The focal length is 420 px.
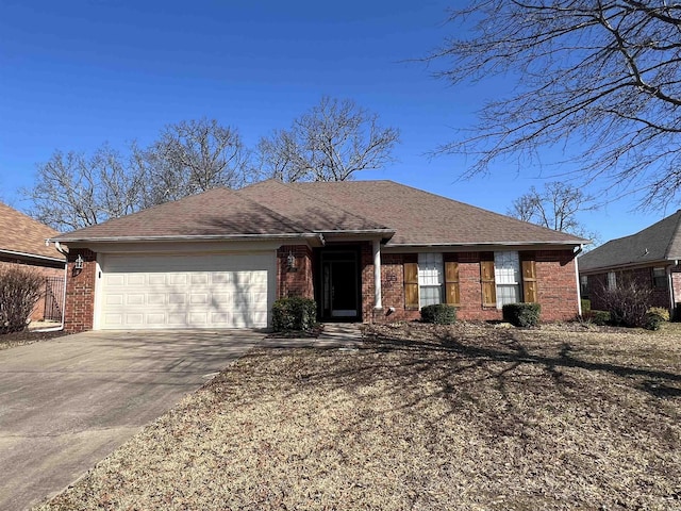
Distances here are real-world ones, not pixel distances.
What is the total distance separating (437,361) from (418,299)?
729 cm

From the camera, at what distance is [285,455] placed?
378 centimetres

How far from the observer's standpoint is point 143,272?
1170 centimetres

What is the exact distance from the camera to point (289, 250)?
1146 centimetres

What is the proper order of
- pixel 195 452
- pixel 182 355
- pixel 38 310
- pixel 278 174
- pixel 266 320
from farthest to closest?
pixel 278 174 > pixel 38 310 > pixel 266 320 > pixel 182 355 > pixel 195 452

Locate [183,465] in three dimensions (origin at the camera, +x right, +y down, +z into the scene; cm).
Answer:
(-135, 181, 359)

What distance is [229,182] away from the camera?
32188 millimetres

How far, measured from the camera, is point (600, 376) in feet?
20.1

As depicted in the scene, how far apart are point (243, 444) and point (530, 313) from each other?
438 inches

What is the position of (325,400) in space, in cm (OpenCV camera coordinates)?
(-19, 181, 520)

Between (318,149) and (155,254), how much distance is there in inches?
801

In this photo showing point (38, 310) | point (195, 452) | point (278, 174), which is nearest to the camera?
point (195, 452)

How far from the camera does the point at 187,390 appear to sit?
574 centimetres

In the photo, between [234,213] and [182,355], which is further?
[234,213]

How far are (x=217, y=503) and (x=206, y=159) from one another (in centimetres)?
3122

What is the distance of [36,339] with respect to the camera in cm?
1037

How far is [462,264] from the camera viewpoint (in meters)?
14.3

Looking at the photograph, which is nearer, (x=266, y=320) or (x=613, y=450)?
(x=613, y=450)

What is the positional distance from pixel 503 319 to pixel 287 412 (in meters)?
10.8

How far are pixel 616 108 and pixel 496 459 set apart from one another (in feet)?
17.0

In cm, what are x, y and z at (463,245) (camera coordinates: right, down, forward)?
(410, -34, 1390)

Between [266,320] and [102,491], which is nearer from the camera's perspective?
[102,491]

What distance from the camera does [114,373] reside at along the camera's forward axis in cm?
672
